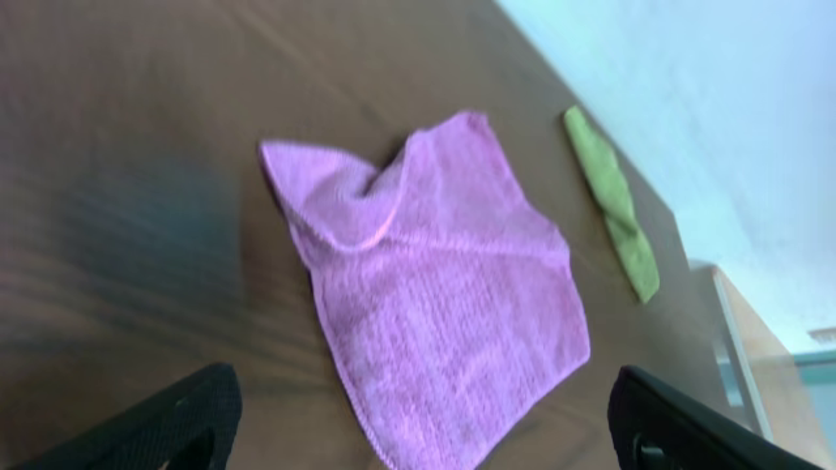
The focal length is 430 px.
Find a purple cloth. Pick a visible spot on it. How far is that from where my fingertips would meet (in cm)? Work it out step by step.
Where the fingertips would meet: at (416, 386), depth: about 9.5 cm
Purple cloth: at (434, 253), depth: about 29.8 cm
Forward = object depth - fingertip depth = 29.8 - 9.5 = 20.3 cm
Right of the fingertips: about 1.0 cm
Down from the fingertips: about -2.2 cm
Distance = sqrt(forward^2 + right^2 + down^2) = sqrt(20.3^2 + 1.0^2 + (-2.2)^2) = 20.4 cm
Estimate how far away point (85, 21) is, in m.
0.179
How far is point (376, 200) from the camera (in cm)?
22.2
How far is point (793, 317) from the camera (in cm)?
149.1
